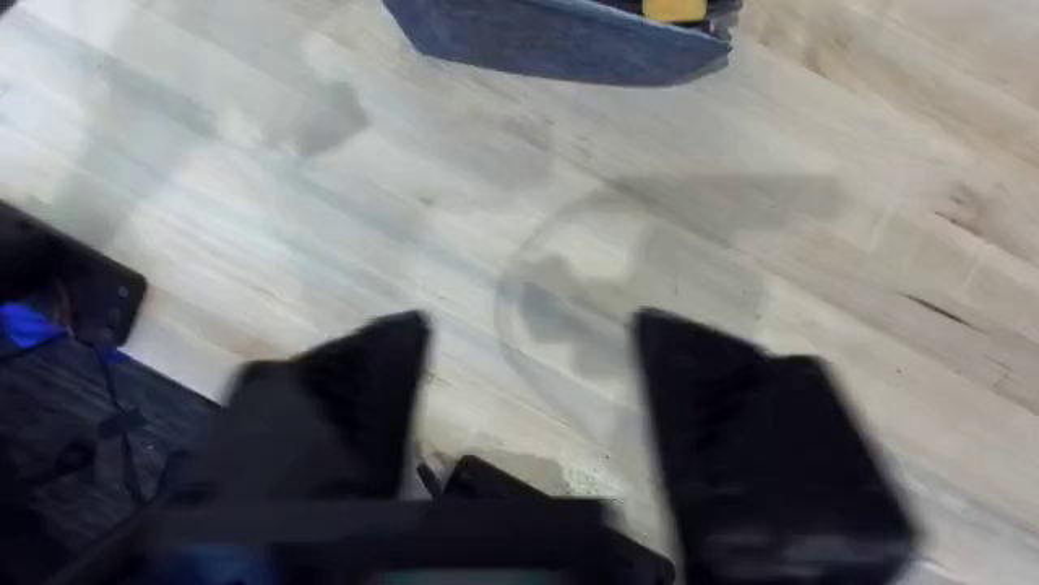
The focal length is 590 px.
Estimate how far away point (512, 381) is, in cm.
47.8
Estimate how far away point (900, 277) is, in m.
0.435
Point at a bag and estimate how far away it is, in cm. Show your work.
Position in the image: (559, 38)
Opposite edges: (411, 43), (731, 43)
Size in the image = 731 - 411 = 320 px
Actual size ≈ 21.7 cm
Distance from the camera = focal length × actual size / size in the image = 590 × 21.7 / 320 = 40.0 cm
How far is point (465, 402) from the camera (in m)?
0.485
